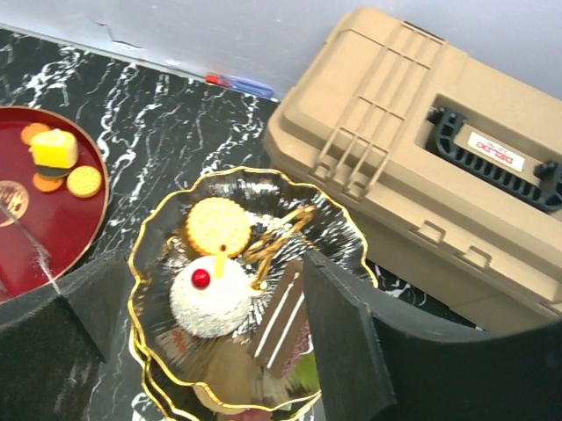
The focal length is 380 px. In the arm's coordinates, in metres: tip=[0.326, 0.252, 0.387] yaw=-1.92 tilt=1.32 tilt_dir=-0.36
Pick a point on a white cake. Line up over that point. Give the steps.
White cake: pixel (212, 297)
Spot straight below the gripper: (209, 310)
Offset right in the picture ~ 0.001 m
Offset up in the picture ~ 0.008 m
Picture right, in the arm's axes = (cos(yaw), sin(yaw)) = (cos(-1.92), sin(-1.92)) = (-0.342, -0.940)
Picture up, in the arm's axes = (-sin(yaw), cos(yaw)) = (0.940, -0.342)
Move = offset right * picture right + offset up * picture up = 0.001 * (-0.342, -0.940) + 0.008 * (0.940, -0.342) = (0.007, -0.004) m
Target = tip + move = (0.326, 0.252) + (0.007, -0.004) = (0.333, 0.248) m
Length of the move = sqrt(0.007**2 + (-0.004)**2) = 0.008 m
Lined up before the move (within 0.02 m)? 0.008 < 0.02, so yes
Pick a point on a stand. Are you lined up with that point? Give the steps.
Stand: pixel (329, 236)
Spot straight below the gripper: (209, 310)
Offset right in the picture ~ 0.087 m
Offset up in the picture ~ 0.056 m
Picture right, in the arm's axes = (cos(yaw), sin(yaw)) = (cos(-1.92), sin(-1.92)) = (-0.342, -0.940)
Picture up, in the arm's axes = (-sin(yaw), cos(yaw)) = (0.940, -0.342)
Move = offset right * picture right + offset up * picture up = 0.087 * (-0.342, -0.940) + 0.056 * (0.940, -0.342) = (0.023, -0.101) m
Target = tip + move = (0.326, 0.252) + (0.023, -0.101) = (0.349, 0.151) m
Length of the move = sqrt(0.023**2 + (-0.101)**2) = 0.104 m
Lined up (within 0.02 m)? 0.104 >= 0.02, so no
